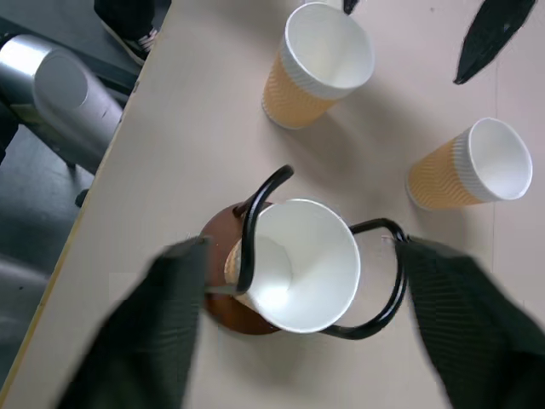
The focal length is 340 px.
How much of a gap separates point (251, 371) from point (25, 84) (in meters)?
0.362

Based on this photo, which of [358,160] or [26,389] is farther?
[358,160]

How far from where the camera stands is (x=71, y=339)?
0.734ft

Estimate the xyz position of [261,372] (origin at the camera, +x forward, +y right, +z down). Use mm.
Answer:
(260, -5, 130)

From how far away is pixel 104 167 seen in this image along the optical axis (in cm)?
25.4

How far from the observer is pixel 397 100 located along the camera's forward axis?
374 millimetres

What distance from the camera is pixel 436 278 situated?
0.267ft

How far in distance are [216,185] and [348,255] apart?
12.9 cm

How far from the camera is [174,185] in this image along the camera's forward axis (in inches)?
10.63

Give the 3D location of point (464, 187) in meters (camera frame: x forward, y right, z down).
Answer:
(0.291, 0.171, -0.017)

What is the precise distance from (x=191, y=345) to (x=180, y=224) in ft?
0.626

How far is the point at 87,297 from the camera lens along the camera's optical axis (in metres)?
0.232

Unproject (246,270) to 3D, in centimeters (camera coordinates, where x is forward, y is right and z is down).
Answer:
(15.9, -1.0, 3.0)

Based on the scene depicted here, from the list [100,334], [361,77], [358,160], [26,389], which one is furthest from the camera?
[358,160]

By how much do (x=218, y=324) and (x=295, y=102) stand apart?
186 mm

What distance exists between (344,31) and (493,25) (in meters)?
0.122

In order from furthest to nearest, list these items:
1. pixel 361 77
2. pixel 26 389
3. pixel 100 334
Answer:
pixel 361 77 → pixel 26 389 → pixel 100 334

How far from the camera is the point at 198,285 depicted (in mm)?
91

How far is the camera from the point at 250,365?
25.9 centimetres

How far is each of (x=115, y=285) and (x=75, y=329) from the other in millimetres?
37

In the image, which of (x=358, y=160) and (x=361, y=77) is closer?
(x=361, y=77)

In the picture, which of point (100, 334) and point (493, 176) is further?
point (493, 176)

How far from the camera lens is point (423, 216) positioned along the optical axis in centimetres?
35.5
